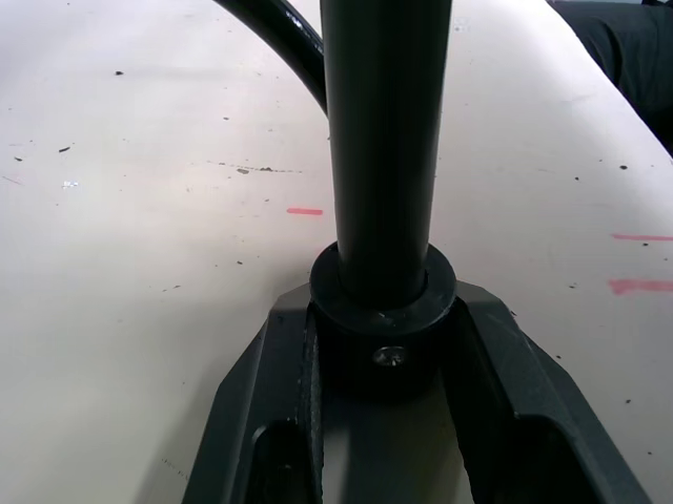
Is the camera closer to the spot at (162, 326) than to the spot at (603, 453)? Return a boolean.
False

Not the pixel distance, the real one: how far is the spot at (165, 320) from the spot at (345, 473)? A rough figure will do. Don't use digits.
Six centimetres

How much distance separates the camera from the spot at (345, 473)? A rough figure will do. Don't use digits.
Eight centimetres

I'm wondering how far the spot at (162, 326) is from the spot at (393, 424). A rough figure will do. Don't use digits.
Six centimetres

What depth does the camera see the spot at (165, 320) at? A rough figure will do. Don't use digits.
Ten centimetres

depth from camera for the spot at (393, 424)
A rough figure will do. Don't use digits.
Nine centimetres

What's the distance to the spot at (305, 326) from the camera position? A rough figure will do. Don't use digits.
Seven centimetres

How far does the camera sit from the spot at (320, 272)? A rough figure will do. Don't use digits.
Eight centimetres

